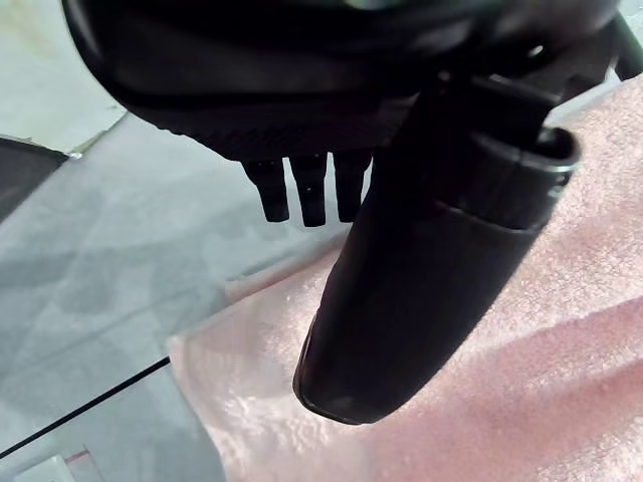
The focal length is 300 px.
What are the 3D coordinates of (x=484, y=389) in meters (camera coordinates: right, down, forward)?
(0.083, 0.075, 0.171)

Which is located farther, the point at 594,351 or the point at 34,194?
the point at 34,194

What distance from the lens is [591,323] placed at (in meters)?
0.15

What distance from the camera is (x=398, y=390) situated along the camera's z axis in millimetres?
61

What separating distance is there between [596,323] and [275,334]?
163 millimetres

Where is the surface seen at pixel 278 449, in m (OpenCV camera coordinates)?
(-0.037, 0.125, 0.196)

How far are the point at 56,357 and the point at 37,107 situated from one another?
0.23 metres

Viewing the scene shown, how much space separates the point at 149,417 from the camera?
11.24 inches

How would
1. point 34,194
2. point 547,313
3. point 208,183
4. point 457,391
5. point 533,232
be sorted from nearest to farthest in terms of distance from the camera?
point 533,232 < point 547,313 < point 457,391 < point 208,183 < point 34,194

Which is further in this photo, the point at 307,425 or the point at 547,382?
the point at 307,425

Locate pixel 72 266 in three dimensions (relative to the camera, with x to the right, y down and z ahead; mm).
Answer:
(-252, 11, 291)

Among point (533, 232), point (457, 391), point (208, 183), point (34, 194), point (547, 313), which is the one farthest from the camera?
point (34, 194)

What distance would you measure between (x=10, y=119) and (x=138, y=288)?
159 millimetres

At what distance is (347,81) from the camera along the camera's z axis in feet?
0.16

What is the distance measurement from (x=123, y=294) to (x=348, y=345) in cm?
29.9

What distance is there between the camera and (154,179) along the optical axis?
266 millimetres

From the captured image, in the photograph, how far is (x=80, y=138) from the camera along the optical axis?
27.3 centimetres

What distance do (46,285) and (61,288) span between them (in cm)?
1.9

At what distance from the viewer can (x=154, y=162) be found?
0.870 feet

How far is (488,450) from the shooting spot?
16.7cm

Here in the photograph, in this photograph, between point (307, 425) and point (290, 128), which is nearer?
point (290, 128)

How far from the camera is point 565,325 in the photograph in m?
0.15

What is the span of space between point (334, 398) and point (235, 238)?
210 millimetres
